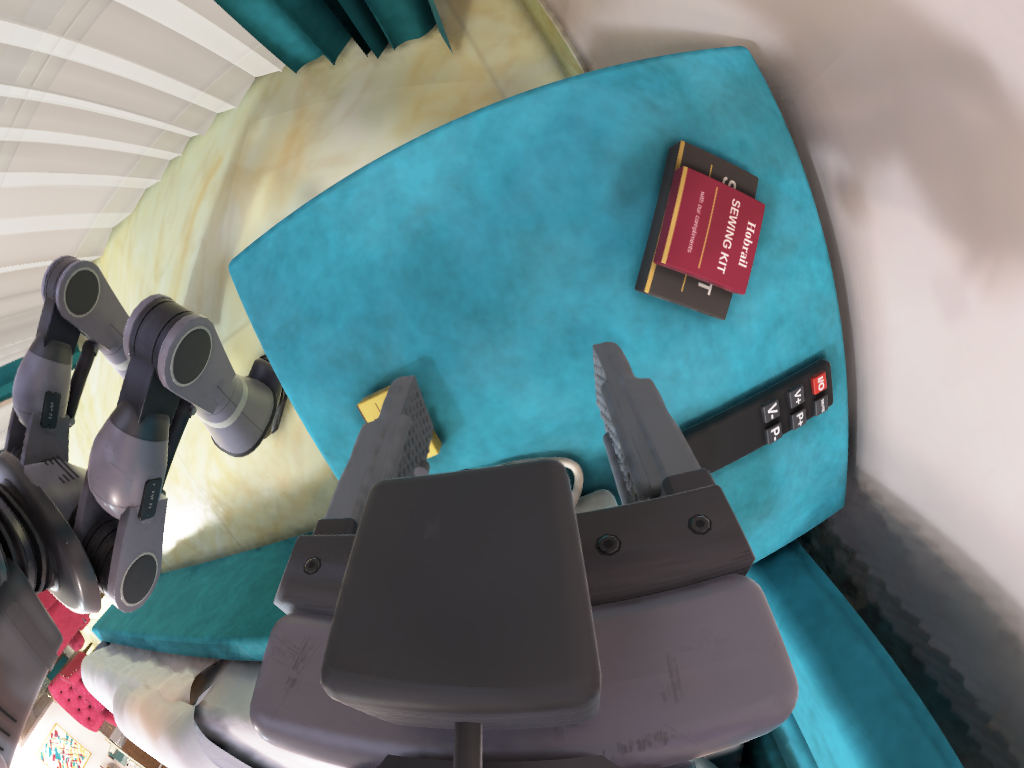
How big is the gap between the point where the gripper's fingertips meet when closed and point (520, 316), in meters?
0.090

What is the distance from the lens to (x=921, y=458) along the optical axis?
0.194 m

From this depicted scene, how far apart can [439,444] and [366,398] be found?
58mm

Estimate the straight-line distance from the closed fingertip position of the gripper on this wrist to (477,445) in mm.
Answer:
114

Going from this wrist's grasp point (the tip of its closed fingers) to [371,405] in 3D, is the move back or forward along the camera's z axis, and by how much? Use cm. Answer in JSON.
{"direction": "forward", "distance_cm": 7.9}

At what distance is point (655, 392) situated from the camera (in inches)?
4.49

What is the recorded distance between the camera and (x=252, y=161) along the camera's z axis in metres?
0.614

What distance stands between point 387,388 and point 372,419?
0.90 inches

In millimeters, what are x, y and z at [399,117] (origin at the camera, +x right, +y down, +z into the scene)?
(-218, -517, 605)

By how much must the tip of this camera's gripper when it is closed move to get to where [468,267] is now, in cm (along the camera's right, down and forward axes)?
(-2.5, -7.3, 6.9)

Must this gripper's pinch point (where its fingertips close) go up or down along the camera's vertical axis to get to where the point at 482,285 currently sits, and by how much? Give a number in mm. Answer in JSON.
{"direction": "up", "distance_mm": 62}

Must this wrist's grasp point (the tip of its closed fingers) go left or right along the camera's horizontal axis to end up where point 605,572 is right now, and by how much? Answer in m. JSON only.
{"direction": "right", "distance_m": 0.018}

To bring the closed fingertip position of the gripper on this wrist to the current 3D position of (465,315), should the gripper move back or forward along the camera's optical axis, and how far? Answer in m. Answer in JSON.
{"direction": "forward", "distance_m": 0.078}

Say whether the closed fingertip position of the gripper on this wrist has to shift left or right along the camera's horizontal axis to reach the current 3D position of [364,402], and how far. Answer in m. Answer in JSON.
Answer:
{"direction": "left", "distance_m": 0.094}

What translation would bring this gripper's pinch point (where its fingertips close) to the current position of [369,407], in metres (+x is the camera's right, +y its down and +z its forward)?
(-0.090, 0.013, 0.080)

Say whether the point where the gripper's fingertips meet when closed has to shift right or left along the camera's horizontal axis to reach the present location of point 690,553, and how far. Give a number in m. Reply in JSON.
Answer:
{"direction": "right", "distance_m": 0.033}

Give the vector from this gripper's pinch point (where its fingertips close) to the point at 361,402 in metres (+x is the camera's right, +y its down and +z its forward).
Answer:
(-0.096, 0.010, 0.080)

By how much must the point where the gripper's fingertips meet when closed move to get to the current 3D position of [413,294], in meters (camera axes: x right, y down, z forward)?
(-0.060, -0.058, 0.073)

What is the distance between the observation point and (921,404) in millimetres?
186
